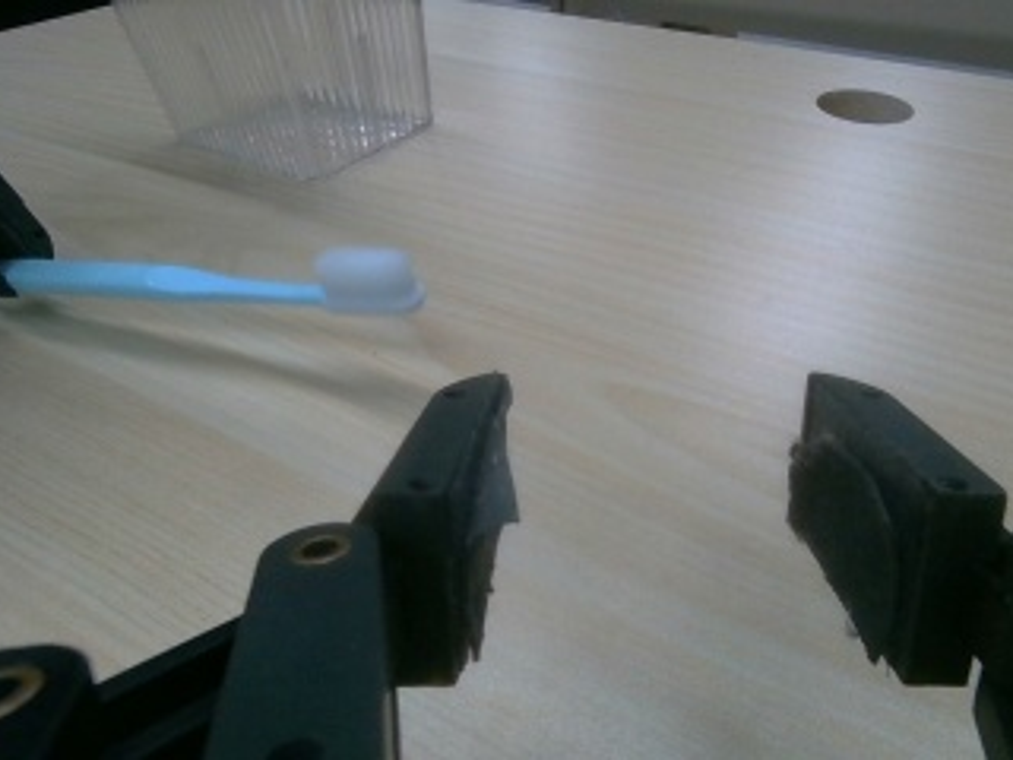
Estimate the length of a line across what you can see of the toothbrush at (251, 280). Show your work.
Real size: about 12.5 cm
Edge pixels: (7, 280), (419, 280)
Size in the image = 419 - 7 = 412 px
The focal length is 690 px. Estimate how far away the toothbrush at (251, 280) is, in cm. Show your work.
Depth = focal length * real size / size in the image = 690 * 12.5 / 412 = 20.9 cm
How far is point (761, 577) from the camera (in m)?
0.157
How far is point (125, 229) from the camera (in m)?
0.267
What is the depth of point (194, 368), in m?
0.209
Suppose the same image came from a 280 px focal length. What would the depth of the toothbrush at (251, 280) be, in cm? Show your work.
Depth = focal length * real size / size in the image = 280 * 12.5 / 412 = 8.5 cm
